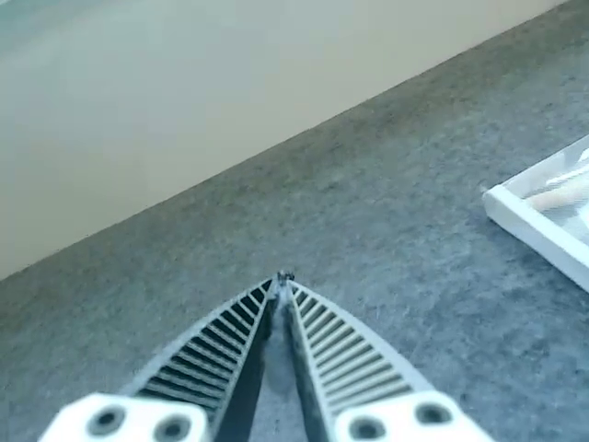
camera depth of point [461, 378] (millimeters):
230
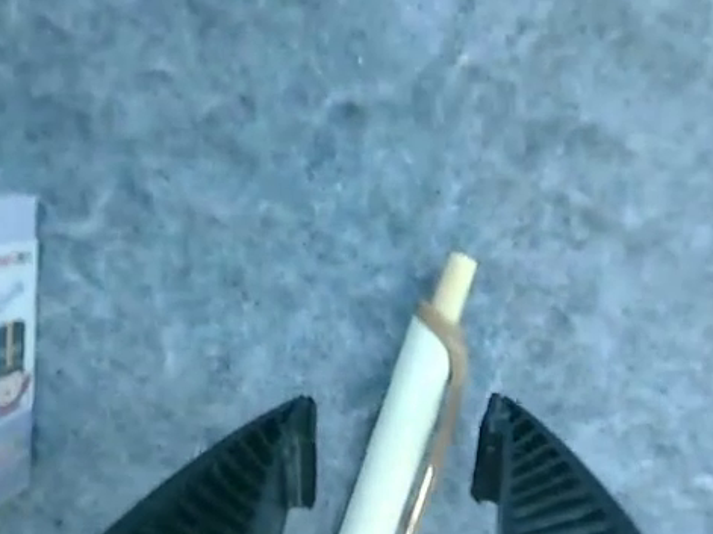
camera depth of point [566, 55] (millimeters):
124
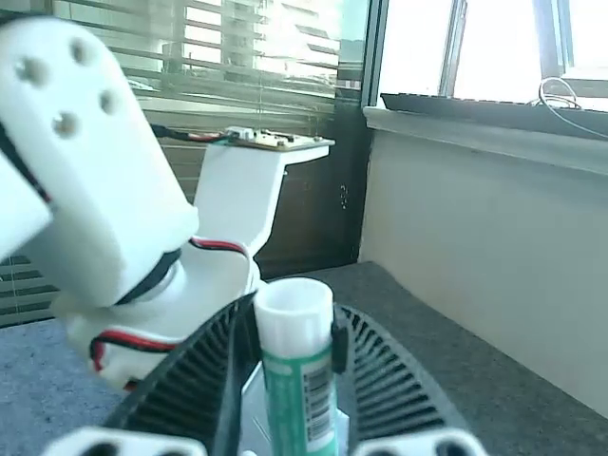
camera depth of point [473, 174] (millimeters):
549
